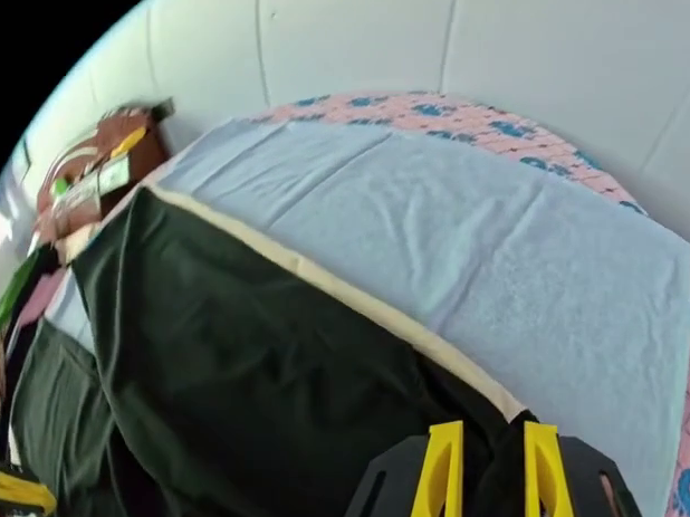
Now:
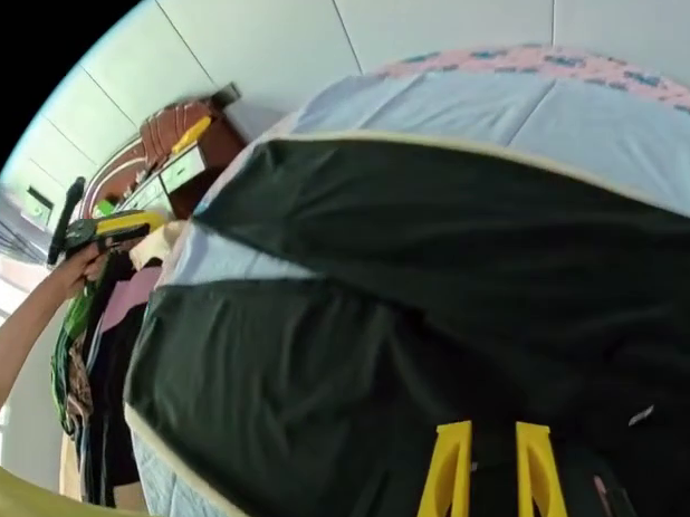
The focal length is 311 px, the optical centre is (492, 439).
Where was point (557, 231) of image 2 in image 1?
[238, 333]
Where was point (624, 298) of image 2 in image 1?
[256, 421]
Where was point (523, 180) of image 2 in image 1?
[253, 264]
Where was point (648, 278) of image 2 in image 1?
[294, 393]
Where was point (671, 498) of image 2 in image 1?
out of view
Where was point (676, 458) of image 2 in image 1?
out of view
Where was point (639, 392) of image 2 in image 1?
out of view
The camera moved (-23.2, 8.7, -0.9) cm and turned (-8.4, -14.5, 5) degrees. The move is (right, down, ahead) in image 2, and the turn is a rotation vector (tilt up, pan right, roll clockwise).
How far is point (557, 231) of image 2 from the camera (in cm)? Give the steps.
Match in image 1: (238, 333)
Lens distortion: too large to triangulate
Depth ≈ 25.1 cm
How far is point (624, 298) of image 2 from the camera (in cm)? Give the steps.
Match in image 1: (256, 421)
Lens distortion: too large to triangulate
Depth ≈ 23.3 cm
